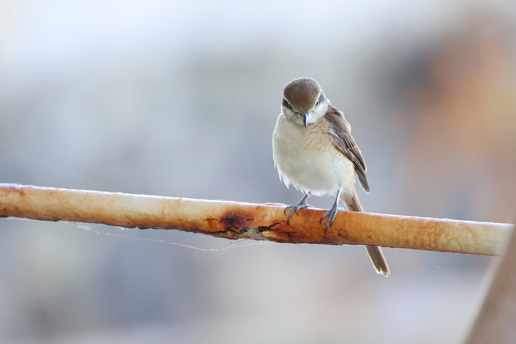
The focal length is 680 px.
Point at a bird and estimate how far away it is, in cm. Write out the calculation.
Location: (319, 154)
Edge pixels: (288, 83), (379, 273)
Span in the image = sqrt((379 - 288)**2 + (273 - 83)**2) = 211 px
Actual span ~ 16.8 cm
Distance = focal length * actual span / span in the image = 680 * 16.8 / 211 = 54.1 cm
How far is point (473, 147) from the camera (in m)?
0.660
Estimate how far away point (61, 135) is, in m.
0.658
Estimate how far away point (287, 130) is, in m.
0.541
